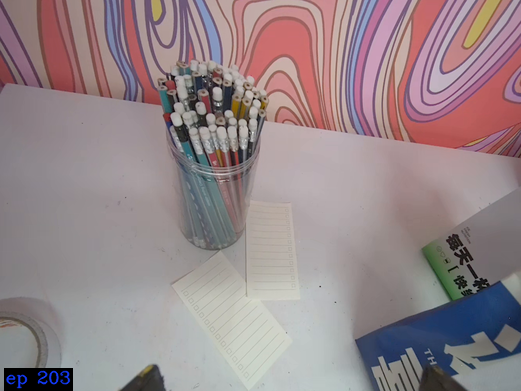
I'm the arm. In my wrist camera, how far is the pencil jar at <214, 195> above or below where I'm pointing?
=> 0.1 in up
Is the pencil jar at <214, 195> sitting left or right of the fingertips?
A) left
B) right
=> A
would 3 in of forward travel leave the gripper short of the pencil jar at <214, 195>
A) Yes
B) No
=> A
